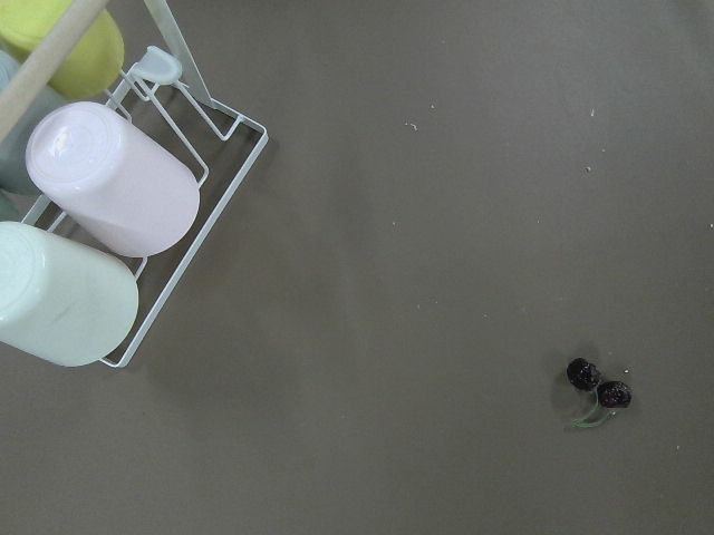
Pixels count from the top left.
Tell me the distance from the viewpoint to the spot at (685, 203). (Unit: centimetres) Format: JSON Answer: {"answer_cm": 45.8}
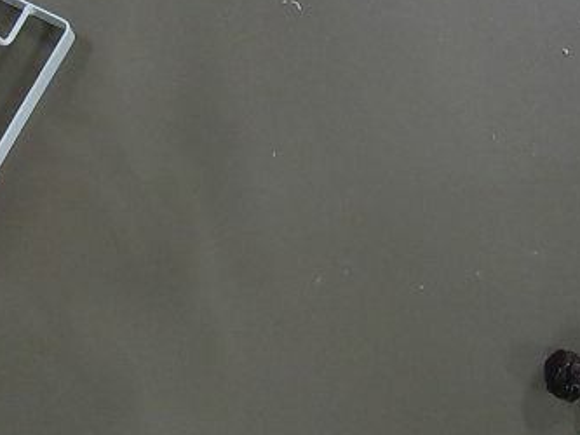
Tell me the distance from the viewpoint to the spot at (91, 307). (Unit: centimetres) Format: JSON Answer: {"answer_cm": 42.9}
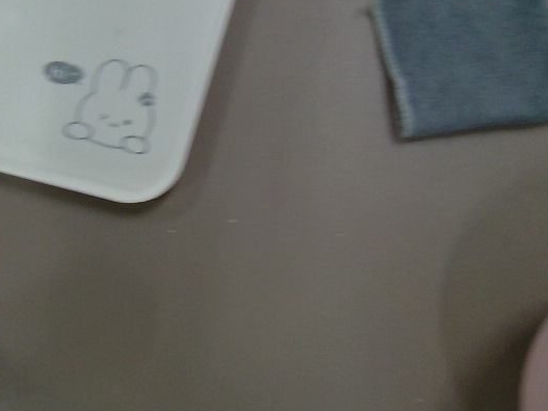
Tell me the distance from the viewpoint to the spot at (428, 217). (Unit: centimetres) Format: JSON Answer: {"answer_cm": 33.9}
